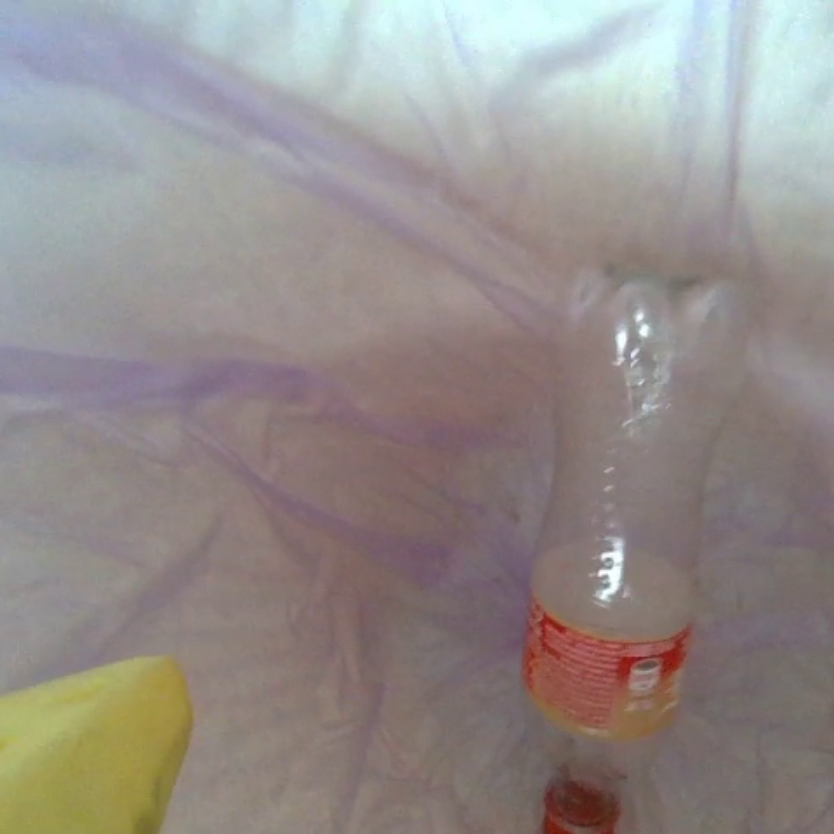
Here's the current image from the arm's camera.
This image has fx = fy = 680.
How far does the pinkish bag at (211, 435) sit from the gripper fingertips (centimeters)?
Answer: 14.4 centimetres, roughly.
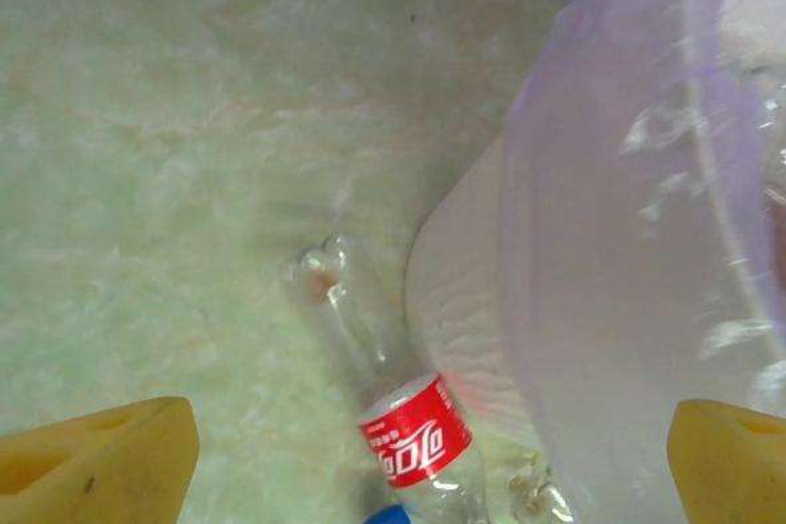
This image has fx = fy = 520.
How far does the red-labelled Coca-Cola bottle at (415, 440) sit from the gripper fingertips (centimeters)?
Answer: 23.9 centimetres, roughly.
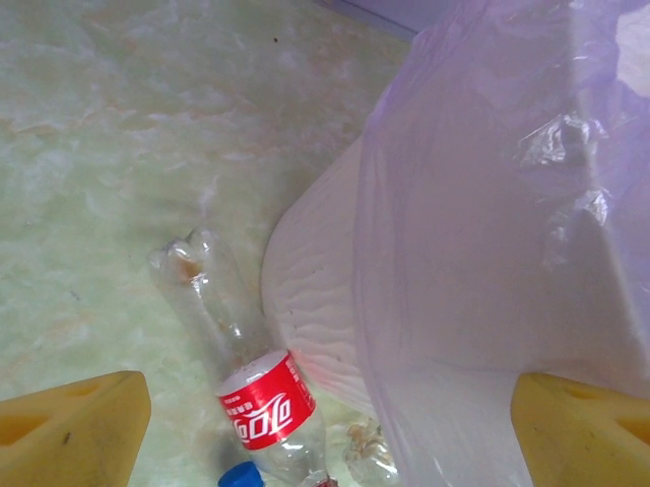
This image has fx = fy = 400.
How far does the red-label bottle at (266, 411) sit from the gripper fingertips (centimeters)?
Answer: 20.4 centimetres, roughly.
